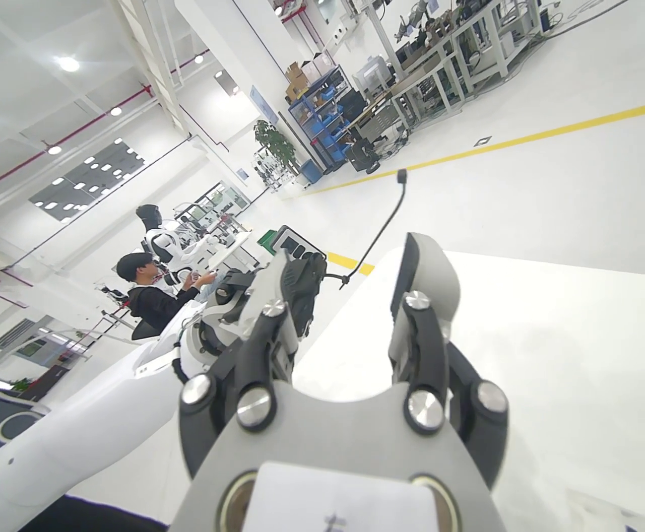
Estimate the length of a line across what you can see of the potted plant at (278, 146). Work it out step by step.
Physical span ≈ 121.7 cm
Edge pixels: (255, 124), (296, 163)
Apparent span = sqrt((296 - 255)^2 + (163 - 124)^2) = 57 px
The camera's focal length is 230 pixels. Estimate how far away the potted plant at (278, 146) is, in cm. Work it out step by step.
Distance from the camera = focal length * physical span / apparent span = 230 * 121.7 / 57 = 491.1 cm
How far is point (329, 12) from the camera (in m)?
5.145
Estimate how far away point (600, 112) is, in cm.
143.3
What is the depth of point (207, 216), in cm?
542.2
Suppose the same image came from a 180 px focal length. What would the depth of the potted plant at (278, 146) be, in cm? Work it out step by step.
Distance from the camera = focal length * physical span / apparent span = 180 * 121.7 / 57 = 384.3 cm
